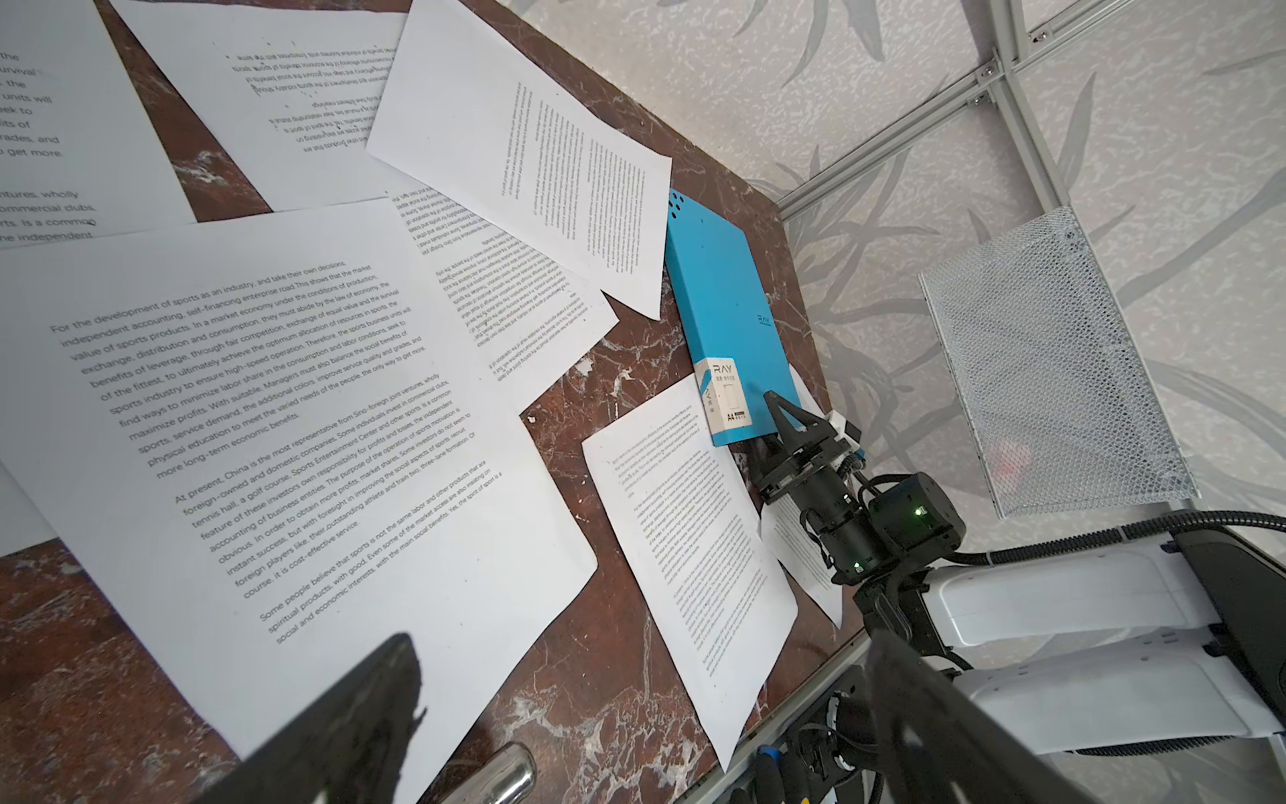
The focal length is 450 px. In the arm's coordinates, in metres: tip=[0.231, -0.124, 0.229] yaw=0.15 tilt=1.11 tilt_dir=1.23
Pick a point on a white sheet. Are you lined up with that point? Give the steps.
White sheet: pixel (667, 481)
Going straight down, the gripper lands at: (346, 647)
Gap right in the picture ≈ 0.247 m
Gap up in the picture ≈ 0.132 m
Picture right, in the arm's axes = (cos(yaw), sin(yaw)) = (cos(0.15), sin(0.15)) = (0.989, 0.149)
Picture up, in the arm's axes = (-sin(yaw), cos(yaw)) = (-0.149, 0.989)
Move = gap right × picture right + gap up × picture up = 0.247 × (0.989, 0.149) + 0.132 × (-0.149, 0.989) = (0.225, 0.167) m
Goal = tip + move = (0.231, -0.124) + (0.225, 0.167) = (0.456, 0.043) m
Length of the move = √(0.225² + 0.167²) = 0.280 m
Lined up (within 0.02 m)? 0.280 ≥ 0.02, so no
